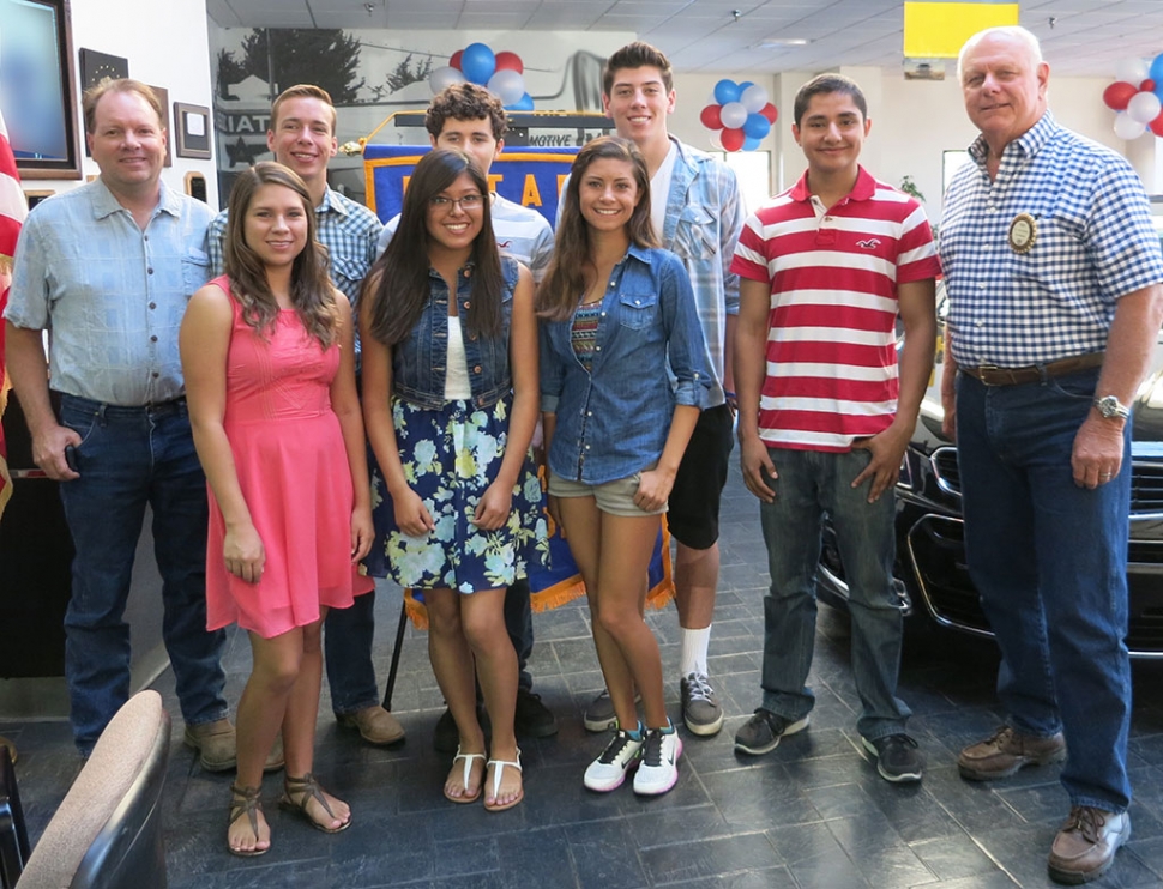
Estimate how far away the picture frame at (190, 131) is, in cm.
538.7
